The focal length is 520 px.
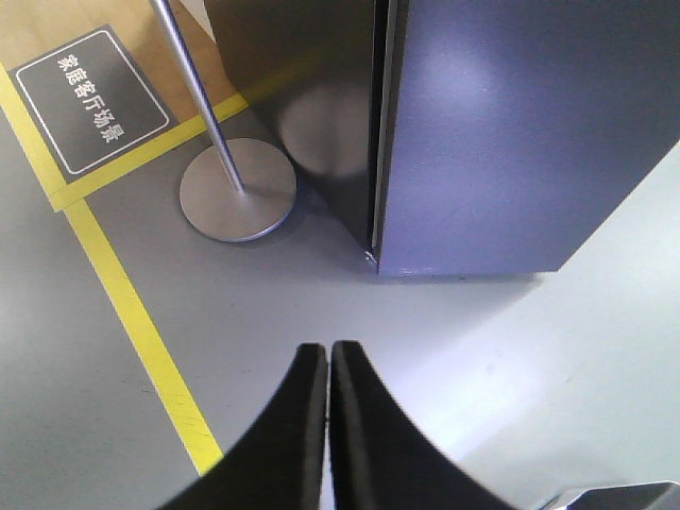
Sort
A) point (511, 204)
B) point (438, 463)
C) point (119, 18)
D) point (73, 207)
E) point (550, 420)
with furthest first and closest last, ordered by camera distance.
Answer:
point (119, 18)
point (73, 207)
point (550, 420)
point (511, 204)
point (438, 463)

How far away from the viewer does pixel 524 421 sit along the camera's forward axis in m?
0.996

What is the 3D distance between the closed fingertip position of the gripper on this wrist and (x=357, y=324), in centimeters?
102.3

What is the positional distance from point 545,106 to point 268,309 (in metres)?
0.692

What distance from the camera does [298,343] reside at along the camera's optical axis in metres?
1.109

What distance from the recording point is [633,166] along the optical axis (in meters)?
0.691

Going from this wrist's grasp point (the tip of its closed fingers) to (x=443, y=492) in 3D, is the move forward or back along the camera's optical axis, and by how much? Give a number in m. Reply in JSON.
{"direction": "back", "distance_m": 0.062}

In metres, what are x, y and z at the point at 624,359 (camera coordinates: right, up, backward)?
(0.581, -0.247, -1.016)

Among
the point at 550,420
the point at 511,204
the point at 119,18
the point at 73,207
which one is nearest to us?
the point at 511,204

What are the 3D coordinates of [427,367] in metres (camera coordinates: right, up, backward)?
(0.207, -0.272, -1.052)

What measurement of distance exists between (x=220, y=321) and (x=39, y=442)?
41.1 cm

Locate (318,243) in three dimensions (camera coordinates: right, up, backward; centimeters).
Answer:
(-1.5, -2.6, -117.5)

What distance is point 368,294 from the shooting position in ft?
3.704

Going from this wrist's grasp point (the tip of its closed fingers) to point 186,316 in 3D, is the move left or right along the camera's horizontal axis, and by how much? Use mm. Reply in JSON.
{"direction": "left", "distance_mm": 293}

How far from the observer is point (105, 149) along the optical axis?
1348mm

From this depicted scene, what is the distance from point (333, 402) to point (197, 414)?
40.44 inches

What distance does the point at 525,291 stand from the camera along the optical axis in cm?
110.7

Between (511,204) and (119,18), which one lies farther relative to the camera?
(119,18)

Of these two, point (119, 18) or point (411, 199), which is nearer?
point (411, 199)

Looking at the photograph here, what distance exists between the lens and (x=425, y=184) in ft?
2.537

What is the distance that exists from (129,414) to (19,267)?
0.453 metres

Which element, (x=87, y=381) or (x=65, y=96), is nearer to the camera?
(x=87, y=381)

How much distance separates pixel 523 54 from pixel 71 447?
1.041 m

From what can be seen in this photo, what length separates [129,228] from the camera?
122.4cm

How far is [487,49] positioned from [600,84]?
0.472 ft

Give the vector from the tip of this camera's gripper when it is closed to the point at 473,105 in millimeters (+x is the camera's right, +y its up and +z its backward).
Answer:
(172, 177, -484)

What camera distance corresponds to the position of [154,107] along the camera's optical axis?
53.87 inches
